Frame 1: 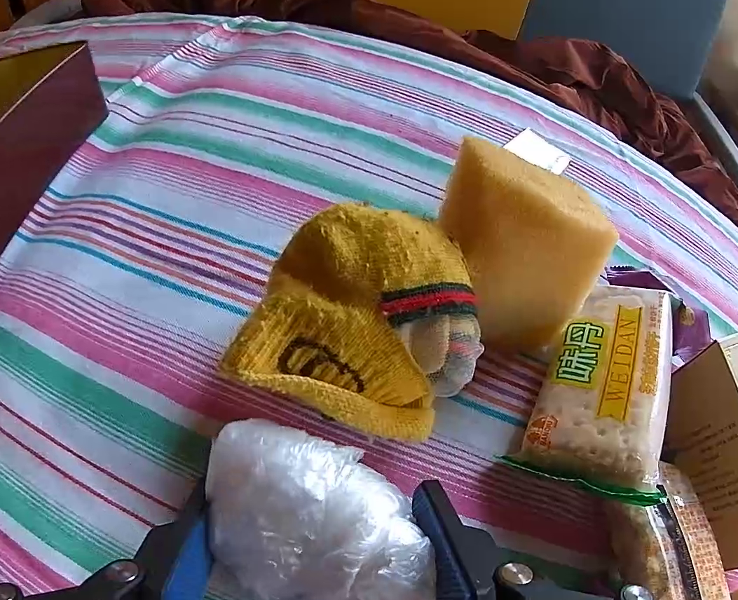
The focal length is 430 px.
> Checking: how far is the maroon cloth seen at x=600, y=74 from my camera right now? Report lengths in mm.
412
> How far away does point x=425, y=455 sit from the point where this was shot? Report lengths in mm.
136
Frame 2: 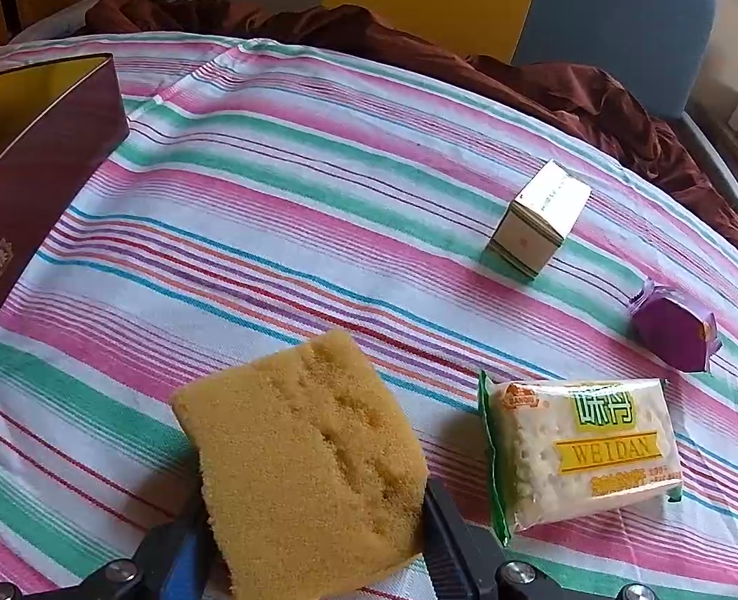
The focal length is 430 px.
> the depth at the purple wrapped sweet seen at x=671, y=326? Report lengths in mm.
183
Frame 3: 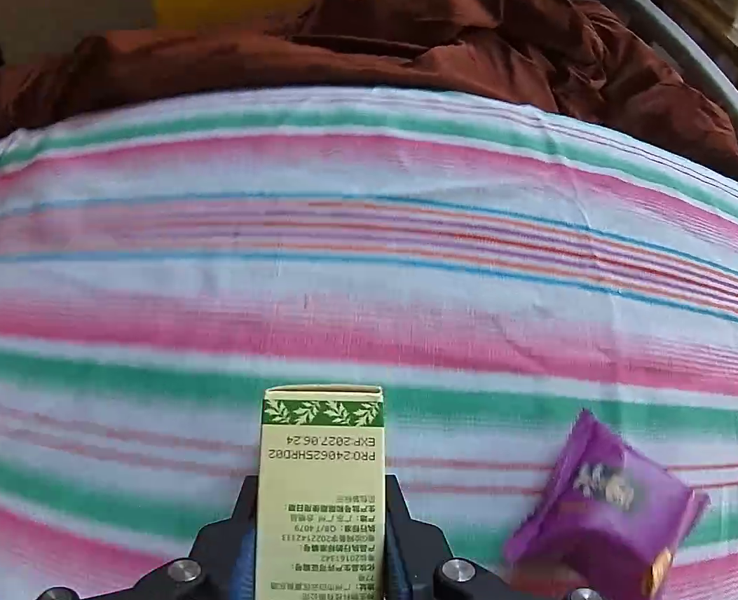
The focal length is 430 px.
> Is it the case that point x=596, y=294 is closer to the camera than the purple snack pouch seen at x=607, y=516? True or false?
False.
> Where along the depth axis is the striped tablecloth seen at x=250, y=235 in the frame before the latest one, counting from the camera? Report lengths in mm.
178
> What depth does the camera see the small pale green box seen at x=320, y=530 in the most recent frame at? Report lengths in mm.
84
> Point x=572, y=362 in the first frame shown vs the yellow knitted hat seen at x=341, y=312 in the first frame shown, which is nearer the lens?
yellow knitted hat seen at x=341, y=312 in the first frame shown
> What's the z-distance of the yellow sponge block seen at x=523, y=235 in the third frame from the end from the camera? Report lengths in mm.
128
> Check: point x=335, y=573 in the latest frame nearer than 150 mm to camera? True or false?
True.
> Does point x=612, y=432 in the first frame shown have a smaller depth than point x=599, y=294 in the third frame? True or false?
True.
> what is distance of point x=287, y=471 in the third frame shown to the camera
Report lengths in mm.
90
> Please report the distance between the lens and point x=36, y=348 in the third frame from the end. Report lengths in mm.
126
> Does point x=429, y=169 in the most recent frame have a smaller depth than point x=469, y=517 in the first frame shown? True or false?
False.
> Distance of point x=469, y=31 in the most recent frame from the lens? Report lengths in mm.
281
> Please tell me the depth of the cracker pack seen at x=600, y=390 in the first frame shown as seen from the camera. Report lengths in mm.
133
